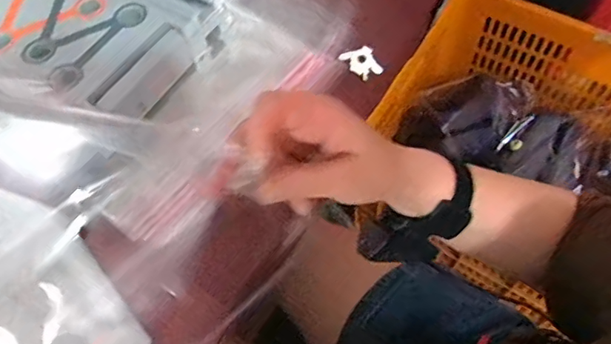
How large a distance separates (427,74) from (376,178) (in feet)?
3.597

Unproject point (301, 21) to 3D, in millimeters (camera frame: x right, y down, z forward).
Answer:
(-6, -190, 655)

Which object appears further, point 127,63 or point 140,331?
point 127,63

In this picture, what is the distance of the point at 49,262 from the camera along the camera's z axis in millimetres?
538

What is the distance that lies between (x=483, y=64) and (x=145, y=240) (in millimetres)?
1028

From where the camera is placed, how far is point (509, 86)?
1.225 m

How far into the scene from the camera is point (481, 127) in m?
1.174

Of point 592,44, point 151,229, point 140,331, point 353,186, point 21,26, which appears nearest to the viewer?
point 353,186

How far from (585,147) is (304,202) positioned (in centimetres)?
95.8

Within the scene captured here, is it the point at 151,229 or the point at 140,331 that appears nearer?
the point at 140,331

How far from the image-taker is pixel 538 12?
1075 millimetres

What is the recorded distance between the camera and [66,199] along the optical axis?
563mm

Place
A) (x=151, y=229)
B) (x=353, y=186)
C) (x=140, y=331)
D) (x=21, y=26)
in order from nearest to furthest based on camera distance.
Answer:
(x=353, y=186)
(x=140, y=331)
(x=151, y=229)
(x=21, y=26)

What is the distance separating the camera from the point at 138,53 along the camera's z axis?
23.29 inches

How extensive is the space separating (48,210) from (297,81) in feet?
1.040

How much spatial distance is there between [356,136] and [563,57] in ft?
3.314

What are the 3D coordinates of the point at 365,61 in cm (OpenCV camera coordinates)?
(7.4, -13.6, 63.5)

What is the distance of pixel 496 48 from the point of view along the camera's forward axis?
1.228 metres

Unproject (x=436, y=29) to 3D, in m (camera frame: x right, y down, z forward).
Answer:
(0.314, -0.342, 1.233)

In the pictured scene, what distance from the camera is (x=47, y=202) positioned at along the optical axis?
1.852 ft

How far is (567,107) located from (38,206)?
1.158 m

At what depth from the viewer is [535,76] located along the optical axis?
1.232 meters
